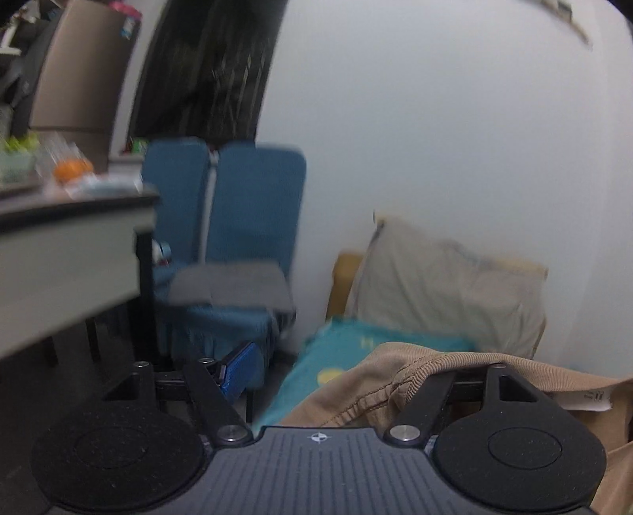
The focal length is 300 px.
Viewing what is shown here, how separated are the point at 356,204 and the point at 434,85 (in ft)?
1.824

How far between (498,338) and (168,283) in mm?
1027

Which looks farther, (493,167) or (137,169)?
(137,169)

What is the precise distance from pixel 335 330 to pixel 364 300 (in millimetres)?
141

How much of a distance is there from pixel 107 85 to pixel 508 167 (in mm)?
2011

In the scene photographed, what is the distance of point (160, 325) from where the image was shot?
0.798 meters

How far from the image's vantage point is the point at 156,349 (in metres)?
0.570

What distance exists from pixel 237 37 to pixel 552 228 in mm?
1643

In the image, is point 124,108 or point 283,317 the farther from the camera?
point 124,108

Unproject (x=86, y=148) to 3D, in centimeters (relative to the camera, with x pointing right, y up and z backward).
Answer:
(-124.7, 68.4, -110.2)

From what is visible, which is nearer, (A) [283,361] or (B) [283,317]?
(B) [283,317]

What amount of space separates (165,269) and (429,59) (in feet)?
4.100

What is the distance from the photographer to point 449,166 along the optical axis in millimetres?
920

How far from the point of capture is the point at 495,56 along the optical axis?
29.98 inches

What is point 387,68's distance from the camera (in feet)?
2.894

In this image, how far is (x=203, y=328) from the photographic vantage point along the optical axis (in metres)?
0.783

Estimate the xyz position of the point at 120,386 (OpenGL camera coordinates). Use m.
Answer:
(-0.065, -0.036, -0.076)

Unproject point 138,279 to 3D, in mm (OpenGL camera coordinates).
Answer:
(-342, -6, -484)

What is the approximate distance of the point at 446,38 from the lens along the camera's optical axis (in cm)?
79.0

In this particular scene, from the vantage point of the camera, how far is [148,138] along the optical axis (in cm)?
126.9

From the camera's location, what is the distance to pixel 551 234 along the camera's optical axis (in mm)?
871
